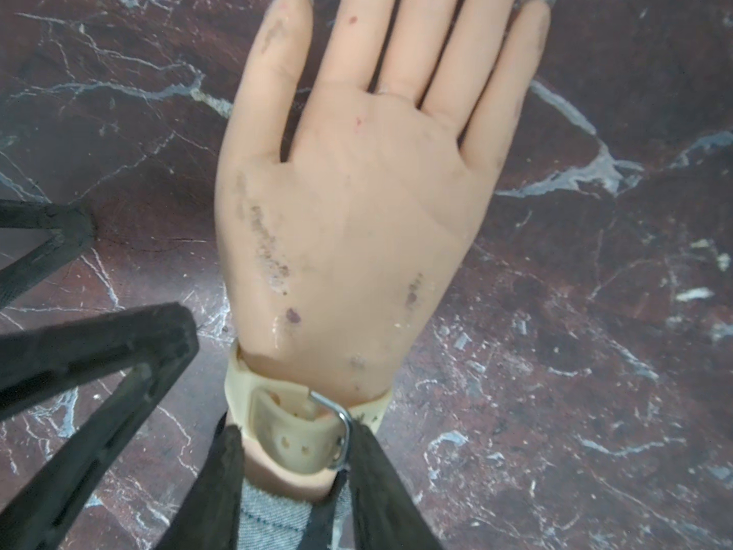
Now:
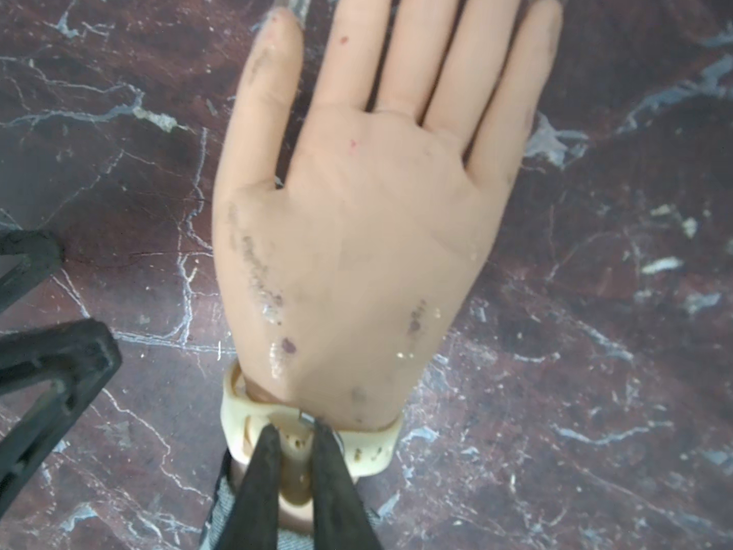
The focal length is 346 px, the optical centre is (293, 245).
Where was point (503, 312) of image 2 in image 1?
[544, 326]
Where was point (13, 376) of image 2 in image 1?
[108, 361]
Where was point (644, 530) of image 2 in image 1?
[647, 537]
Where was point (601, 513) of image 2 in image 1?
[610, 520]
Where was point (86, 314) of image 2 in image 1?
[113, 296]
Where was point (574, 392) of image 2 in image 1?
[600, 406]
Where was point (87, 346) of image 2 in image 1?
[173, 331]
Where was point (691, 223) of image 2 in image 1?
[725, 258]
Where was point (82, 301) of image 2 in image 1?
[110, 283]
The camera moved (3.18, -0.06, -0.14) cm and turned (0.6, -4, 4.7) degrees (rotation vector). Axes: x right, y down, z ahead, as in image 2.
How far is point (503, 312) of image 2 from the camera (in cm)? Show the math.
In image 1: (544, 326)
Lens distortion: small
Corrected for the turn = (544, 326) rotated by (-0.6, 4, -4.7) degrees = (590, 311)
Shift in x = 590 − 503 = 87 px
Pixels from centre = 590 − 293 = 297 px
Depth = (focal length × move right − pixels from centre × move ahead) / shift = (346 × 3.18 − 297 × (-0.14)) / 87 = (1100.28 − (-41.58)) / 87 = 1141.86 / 87 = 13.1 cm
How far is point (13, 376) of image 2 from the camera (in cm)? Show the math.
In image 1: (108, 361)
Lens distortion: small, but non-square pixels can throw off triangulation
Depth by eye ≈ 8.1 cm
